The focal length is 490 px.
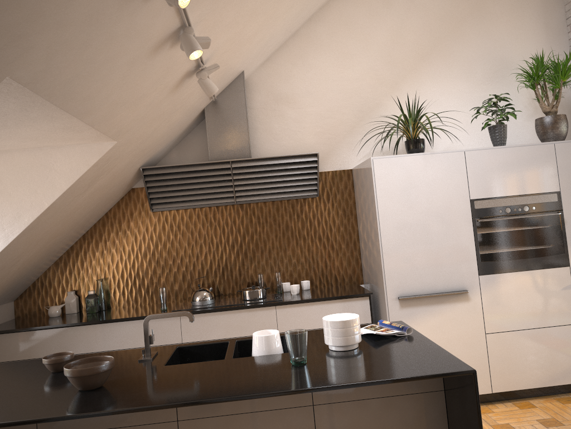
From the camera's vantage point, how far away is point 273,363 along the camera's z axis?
225 centimetres

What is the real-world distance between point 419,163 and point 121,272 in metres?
2.78

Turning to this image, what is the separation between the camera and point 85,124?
2.74 meters

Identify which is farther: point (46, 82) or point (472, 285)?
point (472, 285)

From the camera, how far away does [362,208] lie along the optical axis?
4.34m

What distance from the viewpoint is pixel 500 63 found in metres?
4.81

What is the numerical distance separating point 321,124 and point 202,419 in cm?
307

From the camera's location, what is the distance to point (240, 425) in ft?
7.15

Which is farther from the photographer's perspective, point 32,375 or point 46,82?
point 32,375

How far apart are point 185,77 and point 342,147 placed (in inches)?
71.5

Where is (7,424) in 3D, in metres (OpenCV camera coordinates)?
(-1.02, 0.84, 1.81)

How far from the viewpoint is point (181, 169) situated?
13.9 feet

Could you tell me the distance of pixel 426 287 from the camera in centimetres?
383

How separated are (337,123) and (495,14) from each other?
191 cm

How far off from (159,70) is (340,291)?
2337mm

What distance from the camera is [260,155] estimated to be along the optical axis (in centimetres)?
462

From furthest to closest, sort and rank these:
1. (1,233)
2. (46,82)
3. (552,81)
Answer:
(552,81)
(1,233)
(46,82)

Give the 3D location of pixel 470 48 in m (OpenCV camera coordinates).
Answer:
(1.80, -1.40, 4.80)

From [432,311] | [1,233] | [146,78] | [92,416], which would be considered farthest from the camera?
[432,311]

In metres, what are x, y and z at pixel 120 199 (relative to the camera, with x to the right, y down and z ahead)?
(-1.51, 0.05, 4.53)

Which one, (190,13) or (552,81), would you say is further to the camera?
(552,81)

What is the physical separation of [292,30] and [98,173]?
223 centimetres

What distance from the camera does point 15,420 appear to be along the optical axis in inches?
71.4
